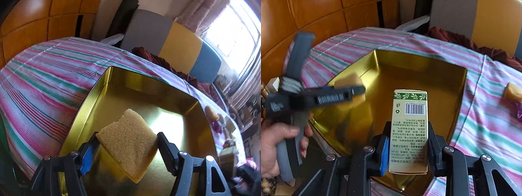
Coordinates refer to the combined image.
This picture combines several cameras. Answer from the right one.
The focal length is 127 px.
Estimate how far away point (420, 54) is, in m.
0.41
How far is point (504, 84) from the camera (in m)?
0.30
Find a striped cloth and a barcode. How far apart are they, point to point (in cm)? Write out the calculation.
Striped cloth: pixel (486, 123), depth ≈ 21.5 cm
Barcode: pixel (415, 108), depth ≈ 10.3 cm
Gap in the image plane ≈ 16.2 cm
Depth gap = 21.5 - 10.3 = 11.2 cm
Straight-line distance = √(gap in the image plane² + depth gap²) = √(16.2² + 11.2²) = 19.7 cm
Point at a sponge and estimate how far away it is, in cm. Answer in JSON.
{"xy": [348, 79], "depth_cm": 19.7}
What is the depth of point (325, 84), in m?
0.24
